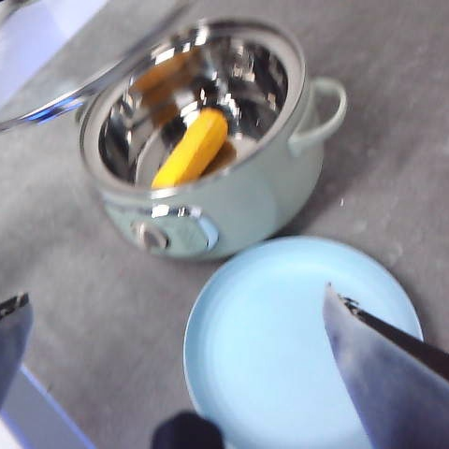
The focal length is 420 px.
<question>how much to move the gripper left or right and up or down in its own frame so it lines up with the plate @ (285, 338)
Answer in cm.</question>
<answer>In gripper coordinates, pointing the fingers straight at the plate @ (285, 338) calls for a shift of 10 centimeters right and 17 centimeters down.</answer>
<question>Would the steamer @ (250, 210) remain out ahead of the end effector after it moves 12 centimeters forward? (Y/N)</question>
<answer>Y.</answer>
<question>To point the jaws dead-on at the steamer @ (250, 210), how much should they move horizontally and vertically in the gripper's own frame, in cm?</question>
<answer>In the gripper's own frame, pointing the fingers straight at the steamer @ (250, 210) calls for a shift of 6 centimeters right and 6 centimeters down.</answer>
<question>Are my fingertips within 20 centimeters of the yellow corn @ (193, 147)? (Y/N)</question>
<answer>N.</answer>
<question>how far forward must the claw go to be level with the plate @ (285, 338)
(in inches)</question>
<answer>Roughly 8 inches ahead of the tips.</answer>
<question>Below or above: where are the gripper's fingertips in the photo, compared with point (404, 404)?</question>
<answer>In the photo, the gripper's fingertips are above point (404, 404).</answer>
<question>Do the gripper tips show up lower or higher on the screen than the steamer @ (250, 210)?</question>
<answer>In the picture, the gripper tips appear lower than the steamer @ (250, 210).</answer>
